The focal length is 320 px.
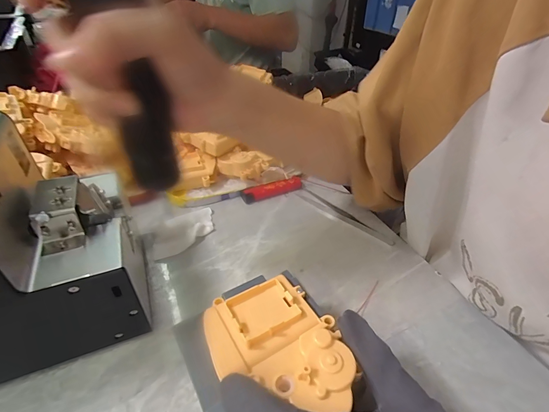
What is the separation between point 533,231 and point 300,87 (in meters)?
0.900

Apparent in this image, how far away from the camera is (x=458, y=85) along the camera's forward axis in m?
0.209

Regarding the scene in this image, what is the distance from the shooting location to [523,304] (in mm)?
213

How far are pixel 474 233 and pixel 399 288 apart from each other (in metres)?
0.089

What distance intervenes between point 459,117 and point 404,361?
18.7 centimetres

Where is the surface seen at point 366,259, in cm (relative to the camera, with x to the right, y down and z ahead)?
(9.5, 5.5, 32.1)

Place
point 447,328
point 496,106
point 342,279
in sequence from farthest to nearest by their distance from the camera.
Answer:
1. point 342,279
2. point 447,328
3. point 496,106

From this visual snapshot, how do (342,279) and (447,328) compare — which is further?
(342,279)

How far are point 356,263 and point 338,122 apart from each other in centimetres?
14.0

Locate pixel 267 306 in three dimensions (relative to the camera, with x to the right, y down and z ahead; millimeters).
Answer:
(-4, 67, 210)

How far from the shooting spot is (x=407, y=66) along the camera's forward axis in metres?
0.235

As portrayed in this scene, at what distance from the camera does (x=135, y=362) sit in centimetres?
24.0

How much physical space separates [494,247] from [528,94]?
4.13 inches

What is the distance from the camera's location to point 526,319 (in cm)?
21.4

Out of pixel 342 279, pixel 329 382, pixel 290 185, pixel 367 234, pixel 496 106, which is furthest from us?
pixel 290 185

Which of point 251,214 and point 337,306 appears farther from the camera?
point 251,214

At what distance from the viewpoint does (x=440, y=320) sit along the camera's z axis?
26.4 centimetres

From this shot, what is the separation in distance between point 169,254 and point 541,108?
1.032ft

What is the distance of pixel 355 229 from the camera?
0.352 meters

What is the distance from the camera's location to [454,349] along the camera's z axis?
24.4cm

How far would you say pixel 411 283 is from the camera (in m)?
0.296

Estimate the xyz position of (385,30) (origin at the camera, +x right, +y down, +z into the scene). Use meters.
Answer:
(0.587, -0.920, 1.641)

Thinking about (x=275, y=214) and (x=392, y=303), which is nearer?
(x=392, y=303)
